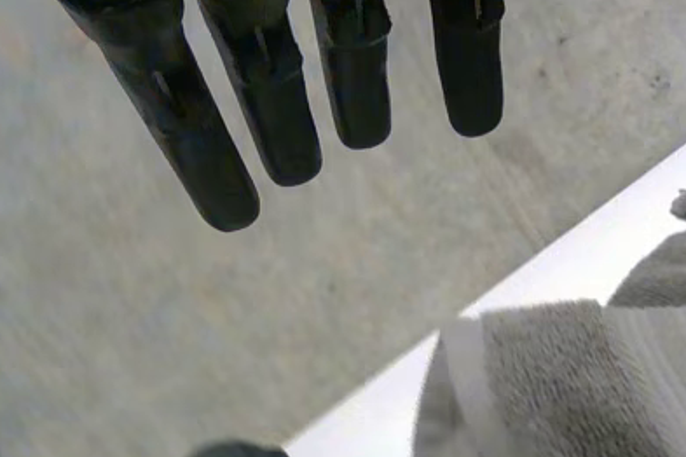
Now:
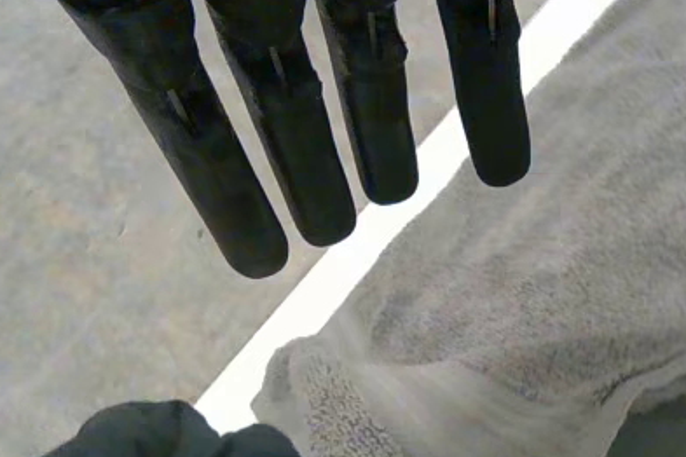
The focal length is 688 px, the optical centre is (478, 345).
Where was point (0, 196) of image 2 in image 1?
[172, 227]
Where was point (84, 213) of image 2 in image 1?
[236, 254]
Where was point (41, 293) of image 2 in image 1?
[182, 317]
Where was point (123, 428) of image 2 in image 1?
out of view
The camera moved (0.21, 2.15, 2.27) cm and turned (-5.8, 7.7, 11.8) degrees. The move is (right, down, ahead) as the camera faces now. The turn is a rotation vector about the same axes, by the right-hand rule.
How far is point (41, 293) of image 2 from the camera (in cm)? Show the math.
Match in image 1: (182, 317)
Lens distortion: small
With the camera's turn undone = (182, 317) rotated by (5.8, -7.7, -11.8) degrees = (57, 319)
Shift in y = 319 - 293 = 26 px
Pixels from centre = 319 - 345 = -26 px
Depth = (focal length * move down - pixels from centre * move ahead) / shift = (688 * 2.15 - (-26) * 2.27) / 26 = (1479.2 - (-59.02)) / 26 = 1538.22 / 26 = 59.2 cm
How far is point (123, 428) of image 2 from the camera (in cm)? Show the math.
Match in image 1: out of view, so can't triangulate
Depth by eye ~ 33.0 cm
